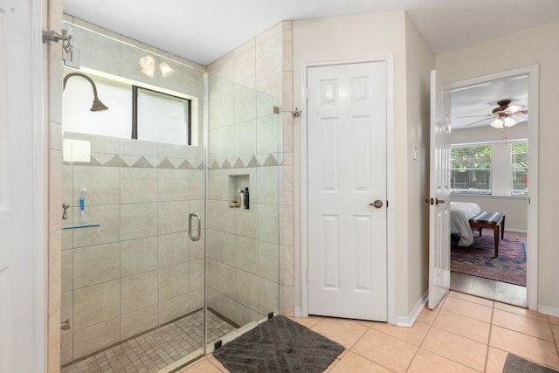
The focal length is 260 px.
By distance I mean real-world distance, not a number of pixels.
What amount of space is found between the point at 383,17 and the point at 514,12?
107 cm

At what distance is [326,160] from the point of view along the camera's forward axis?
86.3 inches

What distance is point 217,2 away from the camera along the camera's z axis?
6.43 ft

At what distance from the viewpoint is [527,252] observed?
2.37 meters

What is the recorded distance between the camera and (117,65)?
7.15 feet

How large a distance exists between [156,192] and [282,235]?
1.14 metres

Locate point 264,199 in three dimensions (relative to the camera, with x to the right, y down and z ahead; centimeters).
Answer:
(-14, 12, 232)

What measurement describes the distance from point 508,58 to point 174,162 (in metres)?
3.23

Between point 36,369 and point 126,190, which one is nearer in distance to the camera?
point 36,369

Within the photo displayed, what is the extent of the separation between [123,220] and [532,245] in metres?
3.51

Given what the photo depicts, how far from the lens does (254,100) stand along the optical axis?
2.30 m

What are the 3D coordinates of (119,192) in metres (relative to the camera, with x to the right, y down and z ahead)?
(-1.25, 0.05, 2.02)

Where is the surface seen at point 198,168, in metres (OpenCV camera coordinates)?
(-0.69, -0.16, 2.24)

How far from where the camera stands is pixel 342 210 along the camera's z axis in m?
2.18

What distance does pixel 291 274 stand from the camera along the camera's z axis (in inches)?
88.0

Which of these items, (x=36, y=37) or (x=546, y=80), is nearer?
(x=36, y=37)

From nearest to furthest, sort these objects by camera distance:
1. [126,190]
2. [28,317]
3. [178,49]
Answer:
[28,317], [126,190], [178,49]

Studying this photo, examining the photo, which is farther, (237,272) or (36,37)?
(237,272)

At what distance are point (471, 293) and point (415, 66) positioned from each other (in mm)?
2316

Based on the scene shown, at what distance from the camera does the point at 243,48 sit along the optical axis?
2.59m

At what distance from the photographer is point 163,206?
7.46ft

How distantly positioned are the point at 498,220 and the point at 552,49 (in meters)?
2.94

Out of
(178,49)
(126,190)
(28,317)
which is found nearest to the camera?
(28,317)
